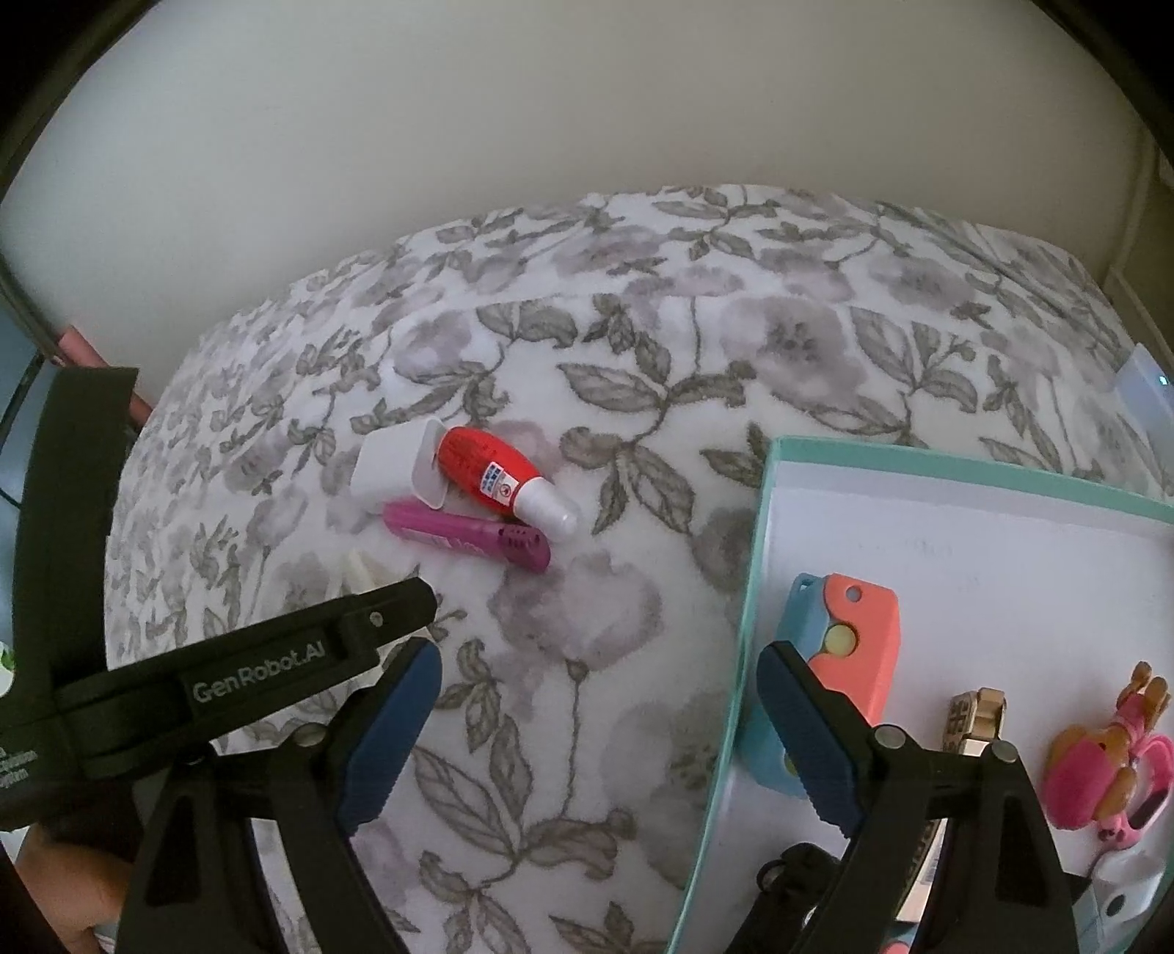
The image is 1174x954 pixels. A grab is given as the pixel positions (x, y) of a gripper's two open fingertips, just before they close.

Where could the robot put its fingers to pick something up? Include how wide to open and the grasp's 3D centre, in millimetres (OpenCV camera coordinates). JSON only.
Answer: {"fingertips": [[430, 568], [489, 424]], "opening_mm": 75, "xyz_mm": [-61, -12, 199]}

